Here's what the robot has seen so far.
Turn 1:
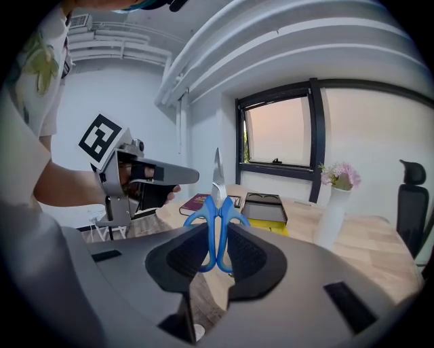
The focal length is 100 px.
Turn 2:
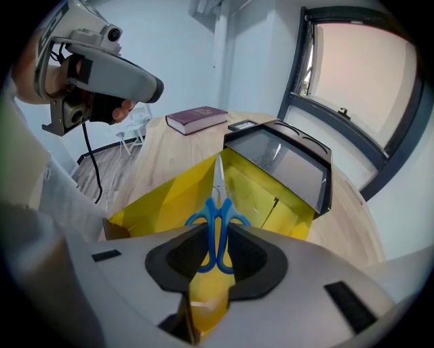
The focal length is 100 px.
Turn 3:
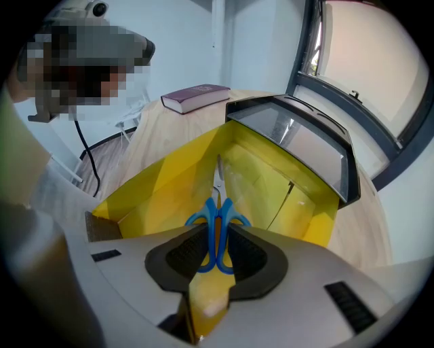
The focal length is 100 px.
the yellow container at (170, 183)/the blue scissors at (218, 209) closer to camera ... the blue scissors
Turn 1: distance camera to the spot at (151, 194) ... 16 cm
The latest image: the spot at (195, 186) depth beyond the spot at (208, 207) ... 3 cm
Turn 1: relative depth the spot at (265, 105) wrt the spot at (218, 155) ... 92 cm
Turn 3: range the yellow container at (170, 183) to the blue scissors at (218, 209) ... 8 cm
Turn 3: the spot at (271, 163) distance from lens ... 16 cm
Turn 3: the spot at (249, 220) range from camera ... 12 cm
